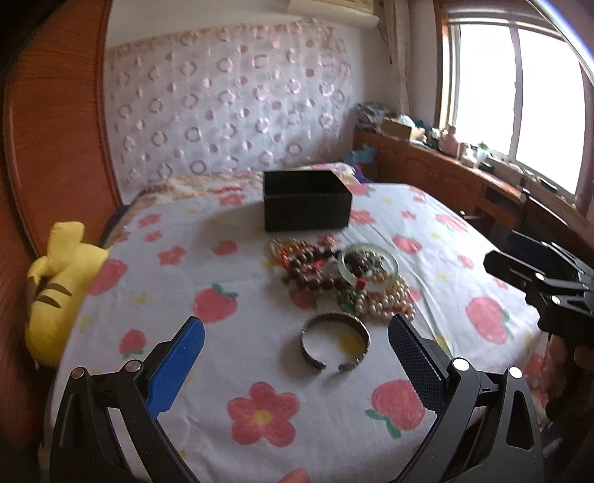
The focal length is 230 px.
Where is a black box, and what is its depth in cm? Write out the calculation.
Location: (300, 200)
Endpoints: (264, 201), (351, 199)
Span in the image = sqrt((351 - 264)^2 + (201 - 199)^2) = 87 px
Physical span ≈ 12.4 cm
Distance from the camera = focal length * physical span / span in the image = 230 * 12.4 / 87 = 32.8 cm
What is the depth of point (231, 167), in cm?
200.2
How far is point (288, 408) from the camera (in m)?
0.142
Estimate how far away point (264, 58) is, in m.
1.459
